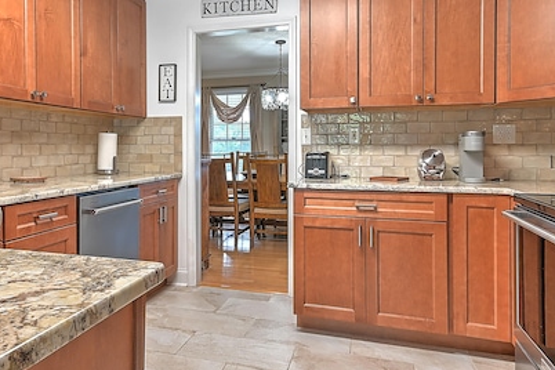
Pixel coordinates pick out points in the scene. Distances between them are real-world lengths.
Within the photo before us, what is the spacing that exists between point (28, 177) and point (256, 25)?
1899 millimetres

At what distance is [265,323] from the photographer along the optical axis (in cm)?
273

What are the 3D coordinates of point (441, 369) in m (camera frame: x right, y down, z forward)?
(0.79, 0.89, 2.29)

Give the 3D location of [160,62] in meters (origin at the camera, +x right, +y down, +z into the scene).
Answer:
(-0.95, -0.99, 3.36)

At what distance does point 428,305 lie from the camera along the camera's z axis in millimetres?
2469

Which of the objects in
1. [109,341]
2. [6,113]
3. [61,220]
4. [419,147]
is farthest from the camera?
[419,147]

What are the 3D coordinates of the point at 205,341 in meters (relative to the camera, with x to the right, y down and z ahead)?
(-0.41, 0.86, 2.44)

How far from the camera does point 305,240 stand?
2.60 metres

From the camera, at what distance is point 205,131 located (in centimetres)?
733

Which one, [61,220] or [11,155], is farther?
[11,155]

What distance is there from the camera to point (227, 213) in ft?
16.0

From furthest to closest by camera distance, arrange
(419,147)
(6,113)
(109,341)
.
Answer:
(419,147) > (6,113) > (109,341)

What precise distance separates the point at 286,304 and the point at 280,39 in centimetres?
340

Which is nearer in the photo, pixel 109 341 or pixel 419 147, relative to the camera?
pixel 109 341

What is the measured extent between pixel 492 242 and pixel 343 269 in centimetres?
77

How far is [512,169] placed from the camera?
2.90 metres

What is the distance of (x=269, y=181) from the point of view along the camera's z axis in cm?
461

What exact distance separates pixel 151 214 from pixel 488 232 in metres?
2.06

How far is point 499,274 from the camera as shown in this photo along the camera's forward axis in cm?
237

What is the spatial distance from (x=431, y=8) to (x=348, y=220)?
1346mm

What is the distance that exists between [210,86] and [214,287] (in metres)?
4.80

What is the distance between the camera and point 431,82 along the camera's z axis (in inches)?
104

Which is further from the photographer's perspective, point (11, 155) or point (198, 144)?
point (198, 144)
